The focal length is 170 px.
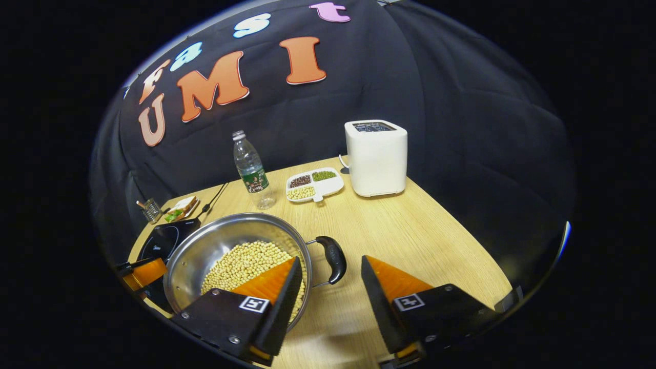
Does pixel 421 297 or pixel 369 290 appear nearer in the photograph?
pixel 421 297

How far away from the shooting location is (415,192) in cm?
34.0

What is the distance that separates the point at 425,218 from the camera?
26.8cm

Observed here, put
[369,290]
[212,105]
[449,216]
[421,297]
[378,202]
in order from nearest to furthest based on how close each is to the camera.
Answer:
[421,297] → [369,290] → [449,216] → [378,202] → [212,105]

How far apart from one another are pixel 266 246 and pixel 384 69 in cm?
79.9

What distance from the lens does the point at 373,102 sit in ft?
1.887

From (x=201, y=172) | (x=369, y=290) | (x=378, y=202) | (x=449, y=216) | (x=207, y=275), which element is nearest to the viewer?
(x=369, y=290)

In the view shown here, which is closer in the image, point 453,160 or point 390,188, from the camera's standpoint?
point 390,188

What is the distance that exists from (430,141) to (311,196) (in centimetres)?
58.5

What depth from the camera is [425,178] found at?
0.684 meters

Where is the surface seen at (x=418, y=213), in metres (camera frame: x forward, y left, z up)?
(0.283, -0.178, -0.055)

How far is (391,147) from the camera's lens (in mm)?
279

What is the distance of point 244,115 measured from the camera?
53.1 cm

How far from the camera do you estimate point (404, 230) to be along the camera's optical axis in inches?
10.09

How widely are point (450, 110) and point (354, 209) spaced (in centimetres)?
59.3

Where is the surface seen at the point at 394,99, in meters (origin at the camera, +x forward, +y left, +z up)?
(0.553, -0.279, 0.426)

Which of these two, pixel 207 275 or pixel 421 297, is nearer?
pixel 421 297

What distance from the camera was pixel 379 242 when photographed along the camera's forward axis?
24.8 centimetres

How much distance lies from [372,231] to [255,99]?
25.55 inches

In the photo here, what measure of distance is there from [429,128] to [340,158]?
428 mm

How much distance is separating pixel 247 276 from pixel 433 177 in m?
0.783

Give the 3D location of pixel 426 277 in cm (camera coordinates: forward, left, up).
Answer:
(16.8, -13.8, -14.2)

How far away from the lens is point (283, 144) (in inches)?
24.74
